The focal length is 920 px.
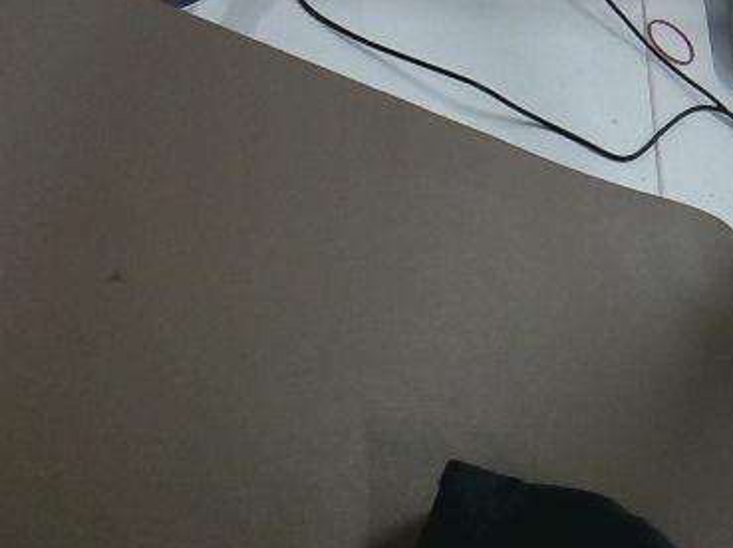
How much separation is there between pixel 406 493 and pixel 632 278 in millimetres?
141

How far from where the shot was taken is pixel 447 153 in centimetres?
35.0

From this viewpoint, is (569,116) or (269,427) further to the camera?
(569,116)

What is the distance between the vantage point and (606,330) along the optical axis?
33.3 cm

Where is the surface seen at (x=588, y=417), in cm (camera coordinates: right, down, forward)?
(7.6, 4.9, 30.8)

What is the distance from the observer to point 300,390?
272 millimetres

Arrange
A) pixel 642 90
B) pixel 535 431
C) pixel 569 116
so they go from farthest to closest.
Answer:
pixel 642 90 > pixel 569 116 > pixel 535 431

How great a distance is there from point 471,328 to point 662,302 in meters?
0.09

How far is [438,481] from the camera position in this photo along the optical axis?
0.896 feet

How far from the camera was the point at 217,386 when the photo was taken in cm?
26.2

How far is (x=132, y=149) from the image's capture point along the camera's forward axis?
0.968 ft

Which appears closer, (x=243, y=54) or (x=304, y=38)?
(x=243, y=54)

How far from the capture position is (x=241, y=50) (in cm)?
33.6

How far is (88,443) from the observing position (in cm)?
24.0

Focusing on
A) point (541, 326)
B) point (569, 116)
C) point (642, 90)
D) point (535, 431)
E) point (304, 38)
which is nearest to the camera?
point (535, 431)

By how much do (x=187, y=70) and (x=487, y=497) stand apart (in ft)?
0.56

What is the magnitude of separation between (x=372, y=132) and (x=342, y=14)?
221 millimetres

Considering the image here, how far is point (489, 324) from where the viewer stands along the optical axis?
0.31 meters

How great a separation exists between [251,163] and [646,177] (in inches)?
13.33

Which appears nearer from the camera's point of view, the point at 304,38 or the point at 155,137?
the point at 155,137

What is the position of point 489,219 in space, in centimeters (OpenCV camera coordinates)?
(4.6, -2.0, 34.1)

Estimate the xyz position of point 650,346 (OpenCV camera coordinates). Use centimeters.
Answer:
(10.6, 2.7, 33.8)

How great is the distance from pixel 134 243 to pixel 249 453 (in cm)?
7.2
